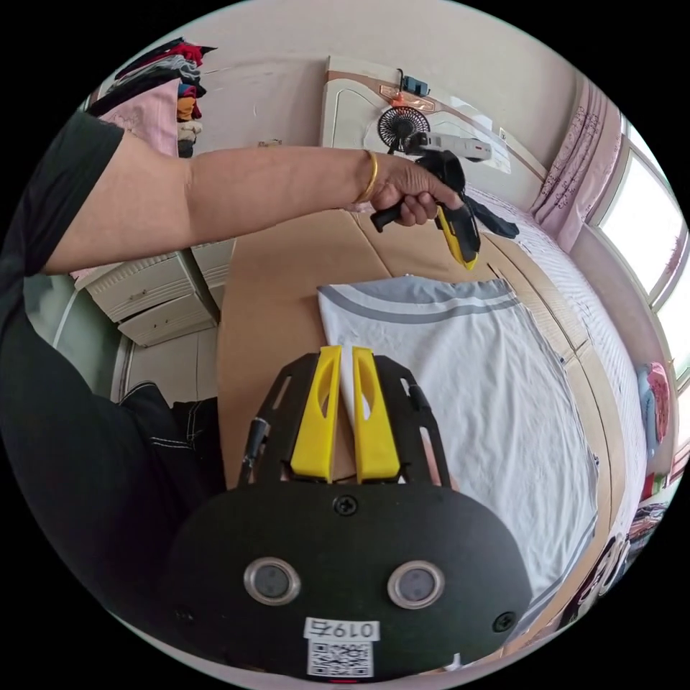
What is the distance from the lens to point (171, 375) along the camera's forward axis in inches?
38.88

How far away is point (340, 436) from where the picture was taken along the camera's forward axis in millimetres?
225

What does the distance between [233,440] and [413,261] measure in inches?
19.10

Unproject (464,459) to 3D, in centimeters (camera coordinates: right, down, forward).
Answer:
(15.8, 14.5, 21.9)

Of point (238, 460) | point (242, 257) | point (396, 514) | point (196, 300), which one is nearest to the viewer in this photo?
point (396, 514)

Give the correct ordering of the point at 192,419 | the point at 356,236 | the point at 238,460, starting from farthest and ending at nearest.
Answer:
the point at 356,236
the point at 192,419
the point at 238,460

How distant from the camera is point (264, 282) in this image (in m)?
0.345

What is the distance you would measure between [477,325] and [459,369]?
11.7 cm

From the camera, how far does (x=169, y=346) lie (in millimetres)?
1081

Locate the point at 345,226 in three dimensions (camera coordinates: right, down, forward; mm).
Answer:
(-2, -328, 478)

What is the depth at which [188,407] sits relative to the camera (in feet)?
1.002

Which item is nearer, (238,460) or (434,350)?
(238,460)

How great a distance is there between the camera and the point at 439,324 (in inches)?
12.75

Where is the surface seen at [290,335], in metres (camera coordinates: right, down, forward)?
(-0.083, -0.023, 0.294)

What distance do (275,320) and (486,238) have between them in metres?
0.911

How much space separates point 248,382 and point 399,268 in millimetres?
364

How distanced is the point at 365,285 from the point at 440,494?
32.1 cm

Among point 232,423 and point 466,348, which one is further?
point 466,348

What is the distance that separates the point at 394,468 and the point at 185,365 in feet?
4.677

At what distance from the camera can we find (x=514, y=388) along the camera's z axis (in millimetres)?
283

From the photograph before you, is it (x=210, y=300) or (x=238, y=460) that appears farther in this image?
(x=210, y=300)

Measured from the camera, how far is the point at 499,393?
0.900 ft

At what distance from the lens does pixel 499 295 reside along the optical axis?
41.1cm
